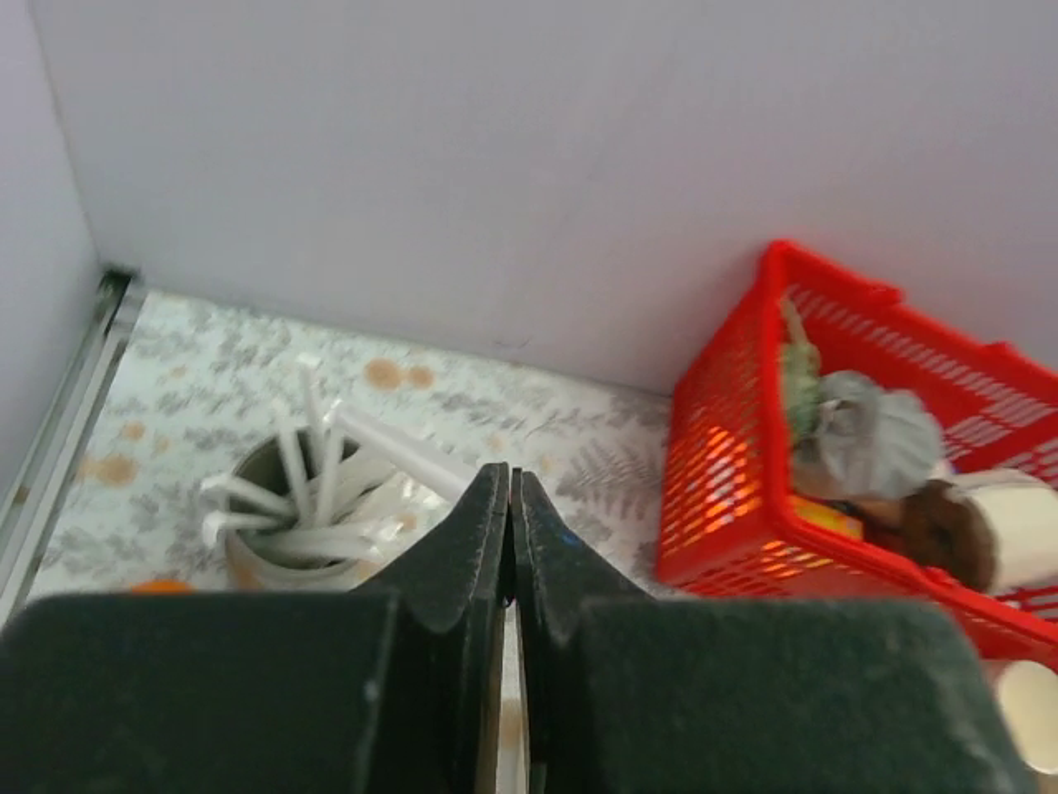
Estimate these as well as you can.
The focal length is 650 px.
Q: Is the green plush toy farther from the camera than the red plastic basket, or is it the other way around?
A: The green plush toy
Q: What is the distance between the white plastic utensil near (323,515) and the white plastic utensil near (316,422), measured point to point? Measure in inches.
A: ~2.6 in
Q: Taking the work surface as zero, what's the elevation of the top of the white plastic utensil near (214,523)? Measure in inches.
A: ~6.7 in
